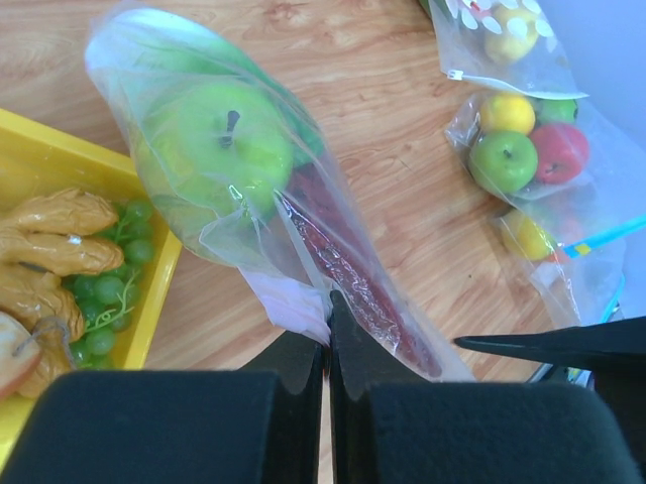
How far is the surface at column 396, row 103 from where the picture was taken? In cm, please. Approximately 48.5 centimeters.
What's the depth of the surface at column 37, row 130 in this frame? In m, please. Approximately 0.243 meters.
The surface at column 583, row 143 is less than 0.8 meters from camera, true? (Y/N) Y.
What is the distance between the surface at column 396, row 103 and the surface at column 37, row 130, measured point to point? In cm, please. Approximately 37.3 centimeters.
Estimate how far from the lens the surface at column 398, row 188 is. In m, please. Approximately 0.472 meters.
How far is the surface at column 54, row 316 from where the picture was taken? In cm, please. Approximately 23.2 centimeters.
